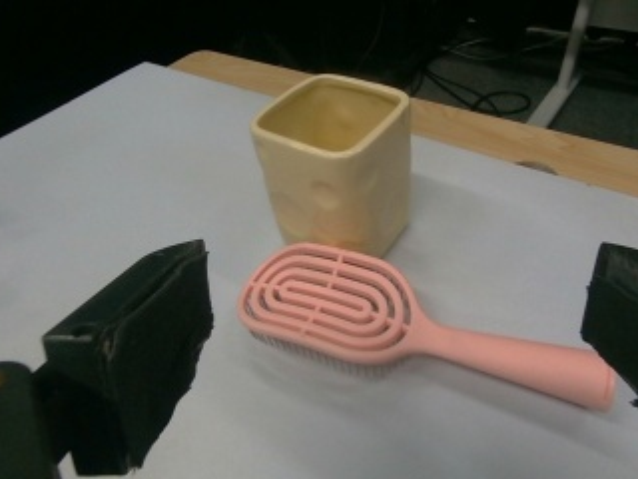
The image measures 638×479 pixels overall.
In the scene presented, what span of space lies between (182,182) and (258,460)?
10.81 inches

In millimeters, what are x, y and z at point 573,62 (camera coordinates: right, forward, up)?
(879, 1427, 612)

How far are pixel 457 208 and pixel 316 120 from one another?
0.442 ft

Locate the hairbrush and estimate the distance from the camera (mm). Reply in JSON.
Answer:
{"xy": [369, 318], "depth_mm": 259}

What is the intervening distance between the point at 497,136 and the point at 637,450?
318 millimetres

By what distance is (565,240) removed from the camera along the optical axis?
310mm

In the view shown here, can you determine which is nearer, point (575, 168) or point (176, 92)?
point (575, 168)

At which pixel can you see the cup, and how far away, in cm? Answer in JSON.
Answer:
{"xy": [339, 166], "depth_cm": 24.0}

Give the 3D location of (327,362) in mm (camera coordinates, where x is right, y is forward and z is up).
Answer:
(6, 274, -77)

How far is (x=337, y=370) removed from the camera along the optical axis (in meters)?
0.269

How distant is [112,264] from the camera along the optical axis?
14.28 inches

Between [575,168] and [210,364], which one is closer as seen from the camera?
[210,364]

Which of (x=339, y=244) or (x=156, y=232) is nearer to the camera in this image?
(x=339, y=244)

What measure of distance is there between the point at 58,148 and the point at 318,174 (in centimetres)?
38.9

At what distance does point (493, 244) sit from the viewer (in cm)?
31.9

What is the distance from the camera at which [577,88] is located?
155.1cm

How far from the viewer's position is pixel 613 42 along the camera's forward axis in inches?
66.46

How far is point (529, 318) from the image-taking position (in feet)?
0.892

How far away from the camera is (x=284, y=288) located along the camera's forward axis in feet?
0.922
